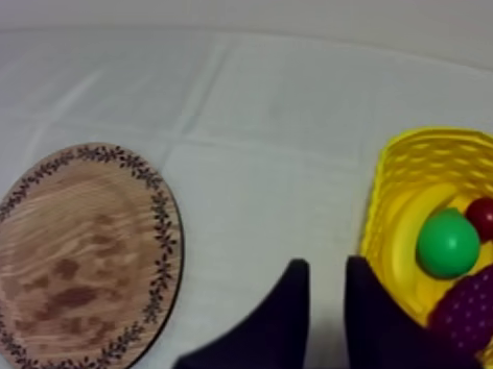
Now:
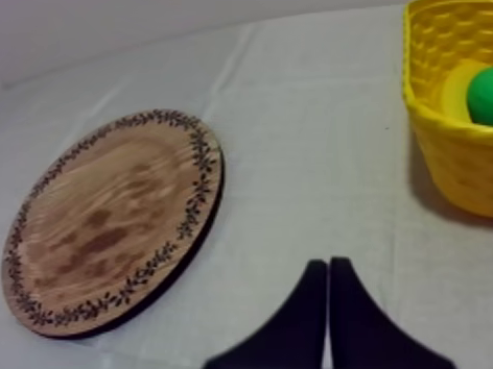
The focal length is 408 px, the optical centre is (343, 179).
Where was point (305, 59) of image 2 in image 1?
[274, 113]
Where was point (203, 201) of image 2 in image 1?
[165, 288]
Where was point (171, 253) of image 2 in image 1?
[140, 335]
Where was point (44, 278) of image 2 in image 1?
[23, 321]
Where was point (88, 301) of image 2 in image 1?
[69, 360]
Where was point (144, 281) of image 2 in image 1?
[118, 356]
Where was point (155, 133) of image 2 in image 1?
[117, 179]
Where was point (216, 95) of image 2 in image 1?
[180, 139]
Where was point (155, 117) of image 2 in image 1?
[117, 157]
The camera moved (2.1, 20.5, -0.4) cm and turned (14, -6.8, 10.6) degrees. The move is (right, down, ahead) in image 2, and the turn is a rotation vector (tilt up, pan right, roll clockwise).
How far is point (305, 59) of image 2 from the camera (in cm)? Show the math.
Match in image 1: (274, 113)
Lens distortion: small
Corrected for the turn = (274, 113) rotated by (-14, 6.8, -10.6) degrees = (322, 222)
Parallax in y = 222 − 59 = 163 px
Pixels from centre = 222 − 179 = 43 px
Depth = (focal length × move down − pixels from centre × move ahead) ÷ parallax = (408 × 20.5 − 43 × (-0.4)) ÷ 163 = (8364 − (-17.2)) ÷ 163 = 8381.2 ÷ 163 = 51.4 cm
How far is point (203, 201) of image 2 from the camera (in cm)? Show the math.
Match in image 1: (165, 288)
Lens distortion: too large to triangulate
Depth by eye ≈ 35.2 cm
